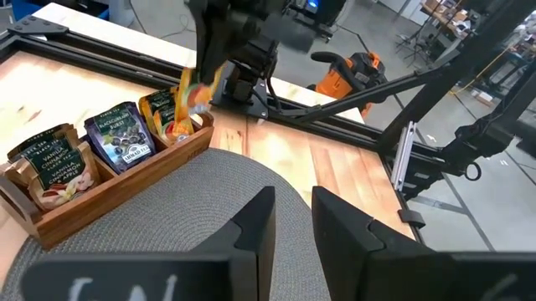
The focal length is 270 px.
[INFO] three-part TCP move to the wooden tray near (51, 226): Left 22 cm; down 10 cm; forward 12 cm
